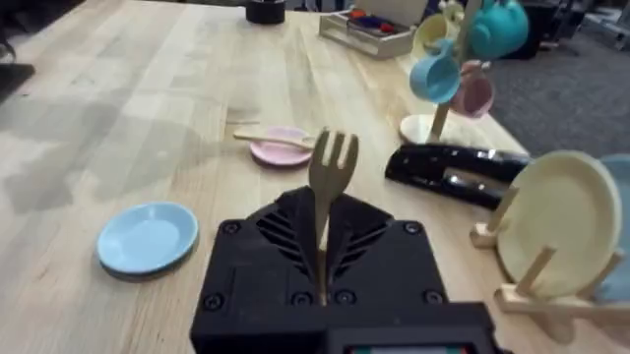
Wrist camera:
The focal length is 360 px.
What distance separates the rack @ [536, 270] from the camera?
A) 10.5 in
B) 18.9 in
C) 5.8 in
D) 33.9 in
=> A
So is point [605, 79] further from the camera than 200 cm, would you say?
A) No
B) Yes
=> B
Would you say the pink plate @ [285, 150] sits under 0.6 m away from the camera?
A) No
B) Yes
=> B
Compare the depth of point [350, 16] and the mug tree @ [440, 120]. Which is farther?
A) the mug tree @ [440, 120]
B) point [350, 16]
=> B
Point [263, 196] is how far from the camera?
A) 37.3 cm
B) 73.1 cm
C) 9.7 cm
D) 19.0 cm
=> A
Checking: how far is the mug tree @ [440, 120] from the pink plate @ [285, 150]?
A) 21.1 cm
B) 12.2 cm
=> A
